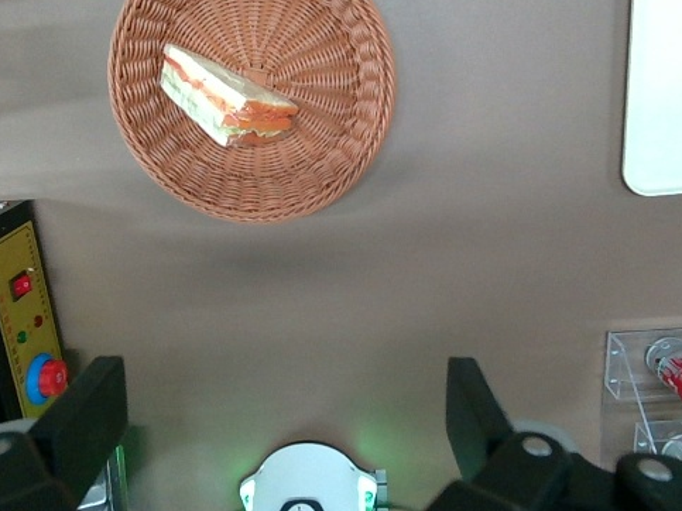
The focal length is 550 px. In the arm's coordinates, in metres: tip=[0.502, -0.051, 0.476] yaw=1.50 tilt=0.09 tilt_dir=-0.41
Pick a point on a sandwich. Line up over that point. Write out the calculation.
Sandwich: at (235, 109)
Spot straight below the gripper: (329, 136)
Error right in the image ≈ -0.082 m
Error up in the image ≈ 0.042 m
Image right, in the arm's axes = (cos(yaw), sin(yaw)) = (cos(1.50), sin(1.50)) = (0.071, 0.997)
Image up, in the arm's axes = (-sin(yaw), cos(yaw)) = (-0.997, 0.071)
Move = error right × image right + error up × image up = -0.082 × (0.071, 0.997) + 0.042 × (-0.997, 0.071) = (-0.048, -0.079) m
New position = tip + move = (0.502, -0.051) + (-0.048, -0.079) = (0.454, -0.130) m
Length of the move = √((-0.048)² + (-0.079)²) = 0.092 m
Lined up before moving (within 0.02 m)? 0.092 ≥ 0.02, so no
